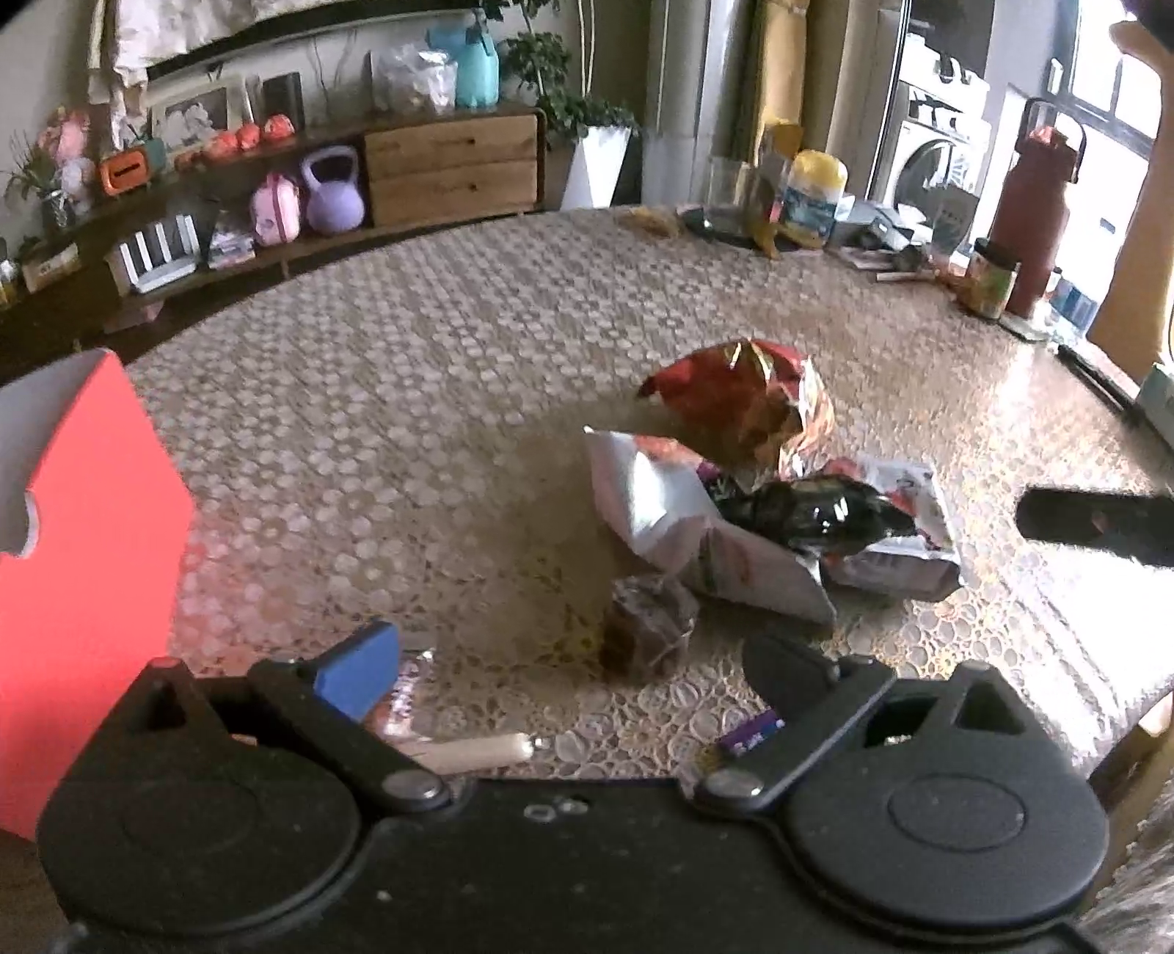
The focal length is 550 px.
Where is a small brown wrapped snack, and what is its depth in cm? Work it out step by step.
Location: (650, 624)
Endpoints: (606, 617), (689, 639)
Apparent size = √((689 - 606)² + (639 - 617)²) = 86 px
True size ≈ 3.1 cm
Depth = focal length · true size / apparent size = 550 · 3.1 / 86 = 19.8 cm
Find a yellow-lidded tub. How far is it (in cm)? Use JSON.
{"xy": [811, 195], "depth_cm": 47.5}
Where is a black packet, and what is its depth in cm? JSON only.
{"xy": [815, 514], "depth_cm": 18.2}
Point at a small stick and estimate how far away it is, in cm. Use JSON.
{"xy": [470, 753], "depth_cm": 17.4}
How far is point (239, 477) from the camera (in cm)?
26.8
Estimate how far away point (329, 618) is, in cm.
21.4
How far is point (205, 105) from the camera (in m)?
1.047
